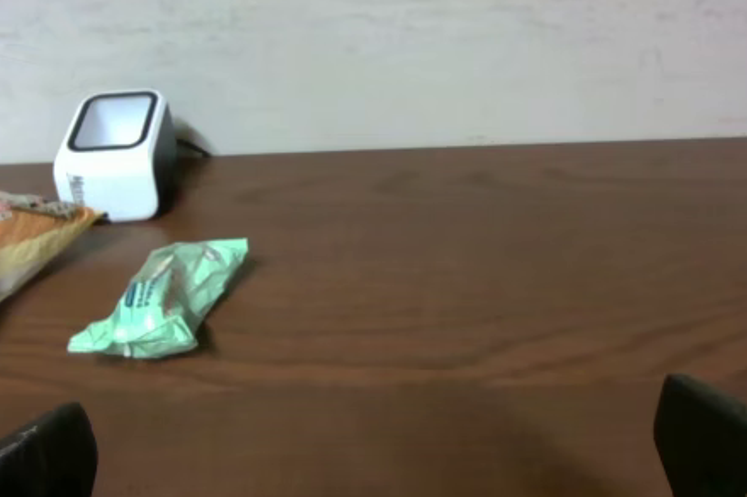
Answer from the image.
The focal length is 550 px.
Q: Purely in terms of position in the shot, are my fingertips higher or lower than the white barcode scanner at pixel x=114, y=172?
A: lower
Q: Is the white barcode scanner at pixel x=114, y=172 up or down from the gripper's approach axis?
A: down
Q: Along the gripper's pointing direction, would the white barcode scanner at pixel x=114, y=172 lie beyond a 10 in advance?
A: yes
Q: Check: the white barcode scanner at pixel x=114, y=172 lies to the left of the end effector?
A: yes
